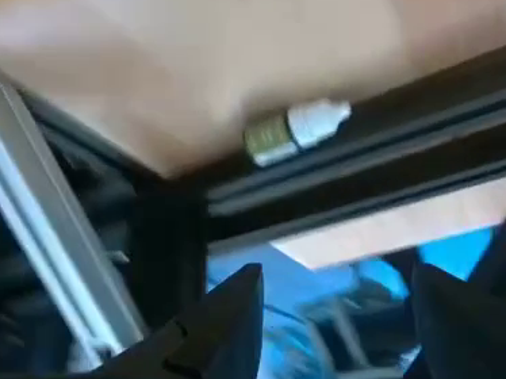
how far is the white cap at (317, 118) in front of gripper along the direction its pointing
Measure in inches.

It's 3.8 in.

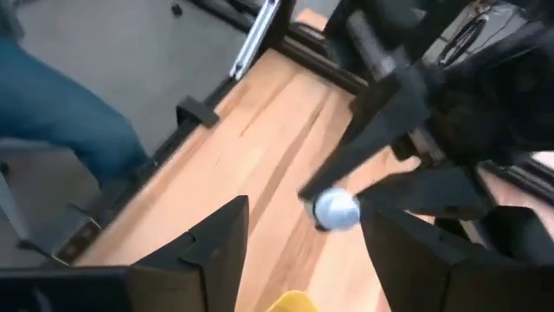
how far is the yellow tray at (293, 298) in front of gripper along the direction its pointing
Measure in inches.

It's 4.6 in.

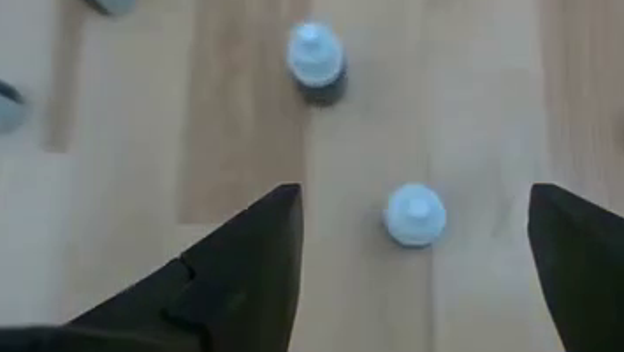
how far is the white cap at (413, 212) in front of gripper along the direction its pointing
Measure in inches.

It's 2.5 in.

